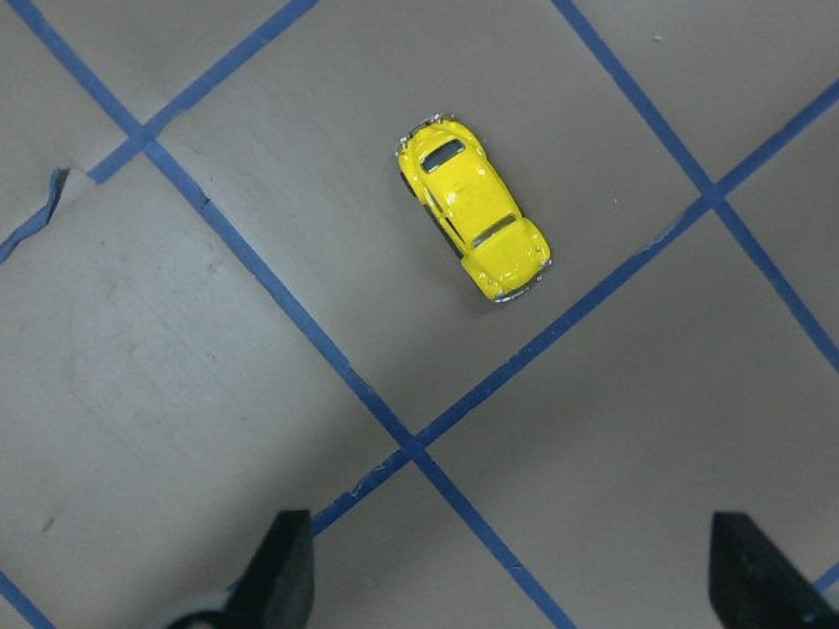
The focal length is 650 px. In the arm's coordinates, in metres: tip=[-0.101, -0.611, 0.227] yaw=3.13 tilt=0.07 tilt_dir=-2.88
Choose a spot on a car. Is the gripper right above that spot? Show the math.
Car: at (473, 210)
Going straight down, the gripper lands at: (449, 357)
Gap right in the picture ~ 0.013 m
Gap up in the picture ~ 0.085 m
Picture right, in the arm's axes = (cos(yaw), sin(yaw)) = (cos(3.13), sin(3.13)) = (-1.000, 0.012)
Picture up, in the arm's axes = (-sin(yaw), cos(yaw)) = (-0.012, -1.000)
Move = gap right * picture right + gap up * picture up = 0.013 * (-1.000, 0.012) + 0.085 * (-0.012, -1.000) = (-0.014, -0.085) m
Target = tip + move = (-0.101, -0.611) + (-0.014, -0.085) = (-0.115, -0.696) m
Distance to move = sqrt((-0.014)**2 + (-0.085)**2) = 0.086 m
Lined up (within 0.02 m)? 0.086 >= 0.02, so no
